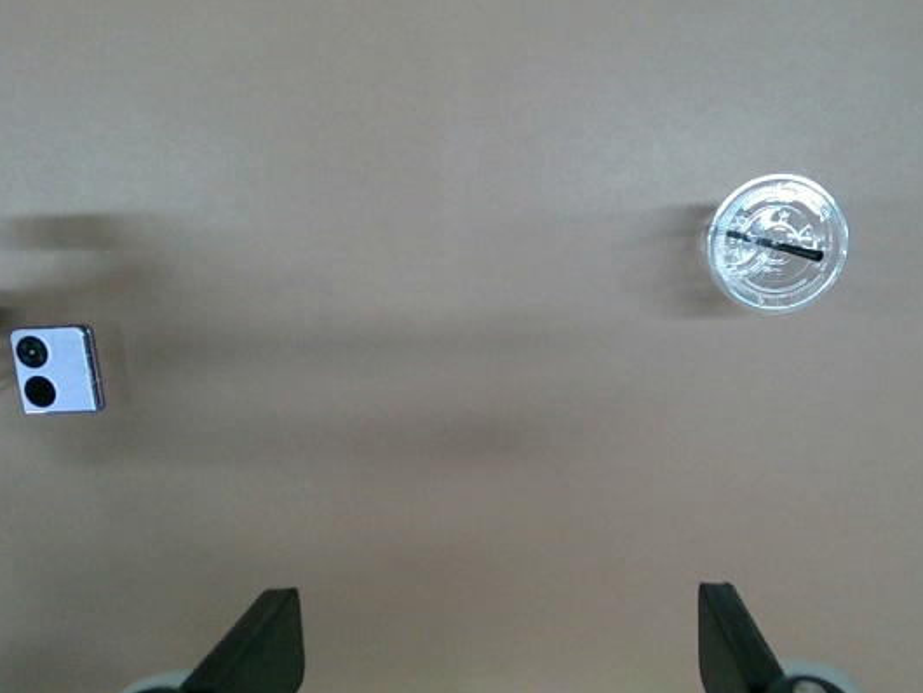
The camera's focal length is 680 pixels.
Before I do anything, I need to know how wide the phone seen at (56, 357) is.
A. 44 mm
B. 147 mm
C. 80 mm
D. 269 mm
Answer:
C. 80 mm
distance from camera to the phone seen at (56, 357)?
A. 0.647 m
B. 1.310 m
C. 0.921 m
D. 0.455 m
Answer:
A. 0.647 m
